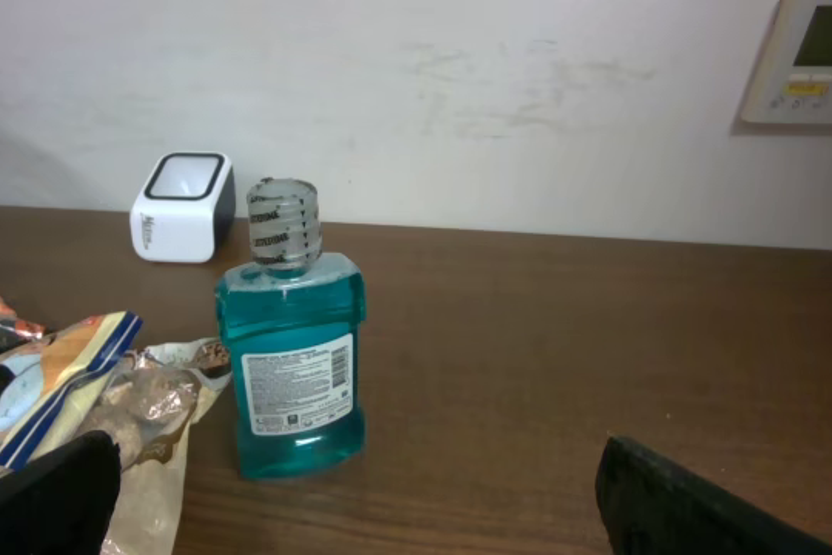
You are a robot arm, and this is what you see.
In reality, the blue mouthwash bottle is 68 mm wide.
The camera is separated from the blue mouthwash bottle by 238 mm.
